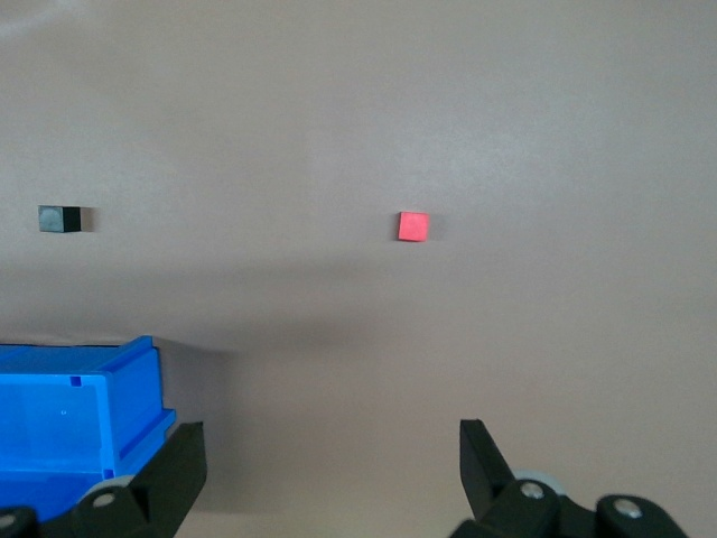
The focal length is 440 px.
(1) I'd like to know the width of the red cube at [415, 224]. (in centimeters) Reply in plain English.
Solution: To grasp the red cube at [415, 224], the gripper must open about 4 cm.
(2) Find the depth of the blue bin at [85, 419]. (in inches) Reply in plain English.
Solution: Looking through the camera, the blue bin at [85, 419] is about 26 in away.
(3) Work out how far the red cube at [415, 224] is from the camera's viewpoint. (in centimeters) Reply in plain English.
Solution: From the lens, the red cube at [415, 224] is about 56 cm away.
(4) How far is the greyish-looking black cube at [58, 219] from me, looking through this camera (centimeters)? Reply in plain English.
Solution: The greyish-looking black cube at [58, 219] has a depth from the camera of 59 cm.
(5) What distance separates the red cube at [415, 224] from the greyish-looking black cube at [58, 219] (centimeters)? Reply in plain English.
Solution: Going straight from the red cube at [415, 224] to the greyish-looking black cube at [58, 219] covers 48 cm.
